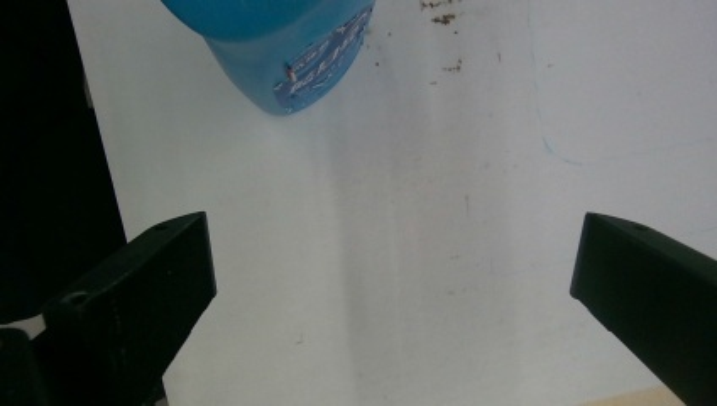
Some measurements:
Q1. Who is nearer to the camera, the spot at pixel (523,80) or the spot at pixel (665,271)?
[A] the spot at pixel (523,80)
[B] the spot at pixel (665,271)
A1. [B]

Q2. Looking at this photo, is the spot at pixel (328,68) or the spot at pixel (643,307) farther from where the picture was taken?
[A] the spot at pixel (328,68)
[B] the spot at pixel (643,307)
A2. [A]

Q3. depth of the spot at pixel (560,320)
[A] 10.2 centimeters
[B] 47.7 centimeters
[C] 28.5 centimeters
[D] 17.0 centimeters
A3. [C]

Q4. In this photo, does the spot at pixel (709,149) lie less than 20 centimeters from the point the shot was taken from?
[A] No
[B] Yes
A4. [A]

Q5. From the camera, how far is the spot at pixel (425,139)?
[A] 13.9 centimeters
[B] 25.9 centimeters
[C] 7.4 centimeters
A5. [B]

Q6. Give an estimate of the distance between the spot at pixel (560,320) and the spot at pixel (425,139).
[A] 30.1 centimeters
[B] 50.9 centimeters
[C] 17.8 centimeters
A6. [C]

